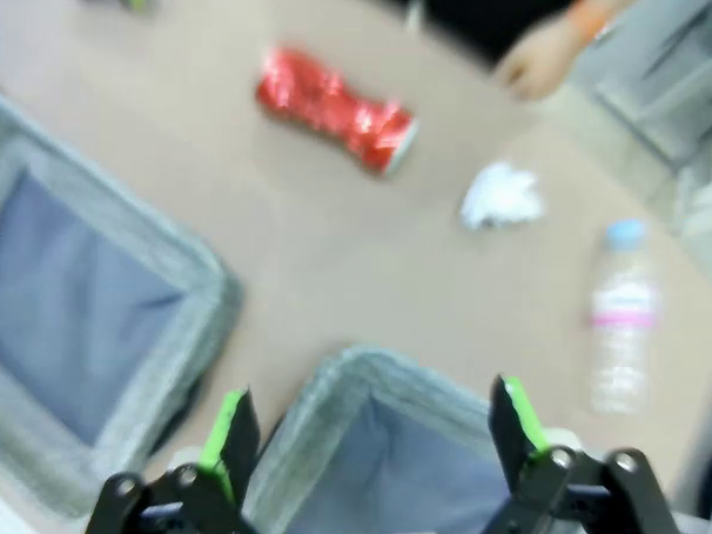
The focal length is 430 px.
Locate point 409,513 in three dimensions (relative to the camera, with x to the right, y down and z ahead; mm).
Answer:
(42, 192, 298)

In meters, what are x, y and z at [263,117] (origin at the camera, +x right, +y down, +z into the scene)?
(-0.078, -0.128, 0.347)

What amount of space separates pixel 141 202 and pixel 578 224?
0.365 meters

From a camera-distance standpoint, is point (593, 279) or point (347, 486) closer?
point (347, 486)

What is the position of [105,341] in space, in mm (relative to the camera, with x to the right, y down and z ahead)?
(-197, 57, 295)

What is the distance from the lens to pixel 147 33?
0.349 meters

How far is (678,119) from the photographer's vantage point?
1.499 m

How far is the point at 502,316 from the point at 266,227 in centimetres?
20.5

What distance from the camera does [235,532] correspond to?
7.1 cm

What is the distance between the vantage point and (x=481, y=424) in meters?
0.266

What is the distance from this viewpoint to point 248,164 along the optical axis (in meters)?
0.338

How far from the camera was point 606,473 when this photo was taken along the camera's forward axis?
0.079 meters

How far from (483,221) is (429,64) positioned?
0.161 metres

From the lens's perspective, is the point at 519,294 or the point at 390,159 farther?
the point at 519,294

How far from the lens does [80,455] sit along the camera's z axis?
27.2 centimetres

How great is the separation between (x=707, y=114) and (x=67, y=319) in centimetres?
224.4

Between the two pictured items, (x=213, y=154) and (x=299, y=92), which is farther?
(x=213, y=154)

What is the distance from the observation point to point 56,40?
1.107 ft

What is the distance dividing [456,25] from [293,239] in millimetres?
334

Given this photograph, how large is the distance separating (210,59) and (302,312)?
24.6cm

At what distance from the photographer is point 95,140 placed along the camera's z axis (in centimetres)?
32.5
